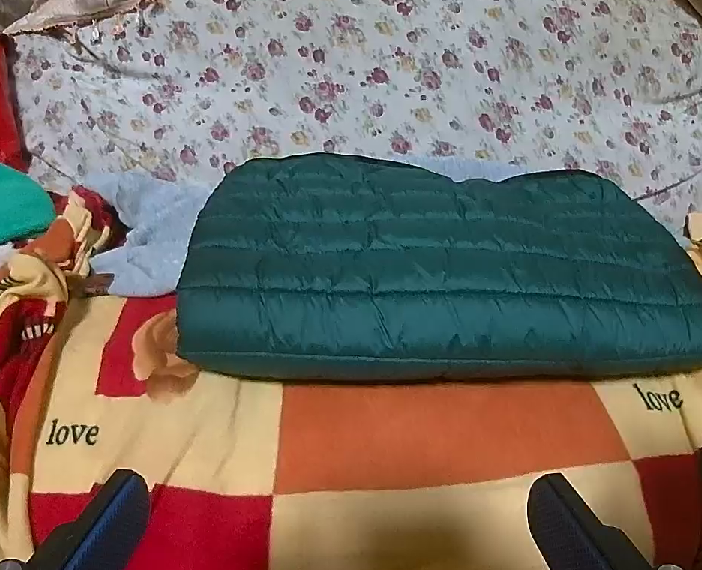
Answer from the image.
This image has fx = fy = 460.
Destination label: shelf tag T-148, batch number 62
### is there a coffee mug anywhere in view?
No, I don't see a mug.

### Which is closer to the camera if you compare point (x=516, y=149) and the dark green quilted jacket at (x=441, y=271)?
the dark green quilted jacket at (x=441, y=271)

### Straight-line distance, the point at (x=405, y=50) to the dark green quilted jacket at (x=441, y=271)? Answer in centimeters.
45.6 cm

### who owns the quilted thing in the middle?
Can't tell from a photo.

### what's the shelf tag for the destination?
T-148

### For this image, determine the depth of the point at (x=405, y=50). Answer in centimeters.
61.8 cm

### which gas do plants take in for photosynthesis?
Carbon dioxide

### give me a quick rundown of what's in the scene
A folded dark green quilted item lies on a blanket with red, orange and cream patches. Behind it is a white fabric with a floral print, and there's some light blue fabric and other bunched-up cloth to the left. Two dark gripper fingertips show at the bottom corners.

